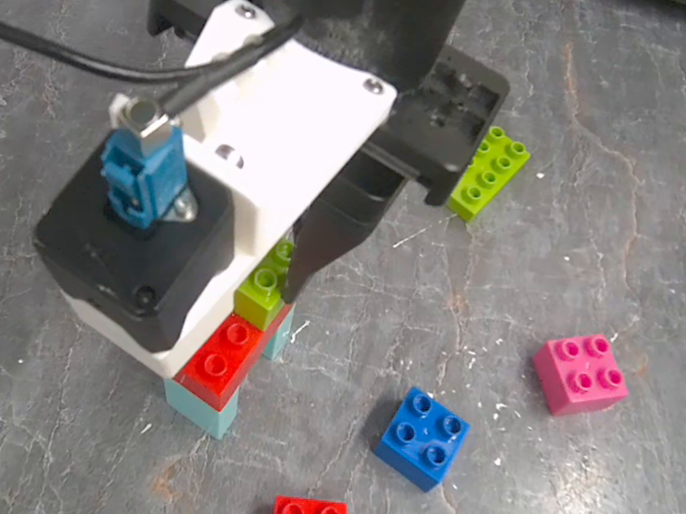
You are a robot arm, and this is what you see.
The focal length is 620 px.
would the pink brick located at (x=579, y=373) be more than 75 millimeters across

No

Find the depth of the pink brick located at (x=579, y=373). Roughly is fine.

Close to 303 millimeters.

